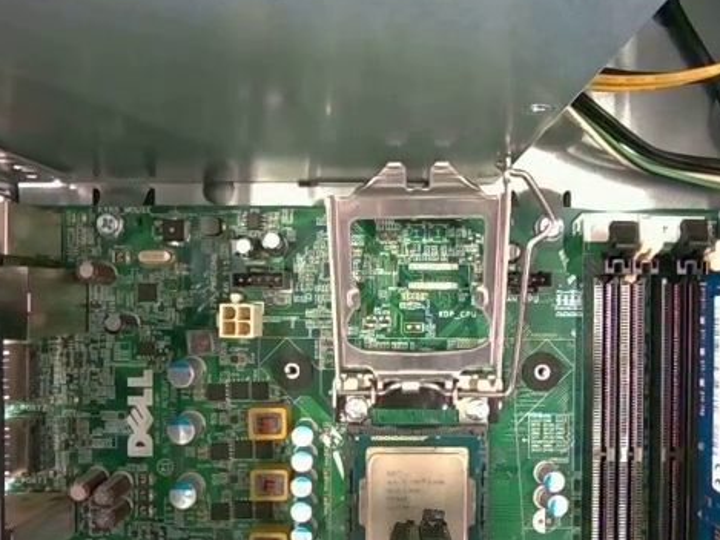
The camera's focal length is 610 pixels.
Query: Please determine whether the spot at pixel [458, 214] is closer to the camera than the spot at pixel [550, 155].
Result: yep
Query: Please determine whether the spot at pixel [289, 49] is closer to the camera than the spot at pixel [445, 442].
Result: yep
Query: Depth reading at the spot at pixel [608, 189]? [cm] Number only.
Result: 19.1
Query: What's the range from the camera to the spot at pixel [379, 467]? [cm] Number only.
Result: 17.5
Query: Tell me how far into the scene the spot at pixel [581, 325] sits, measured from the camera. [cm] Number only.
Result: 18.2
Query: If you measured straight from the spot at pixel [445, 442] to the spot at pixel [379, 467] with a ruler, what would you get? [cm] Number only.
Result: 2.1
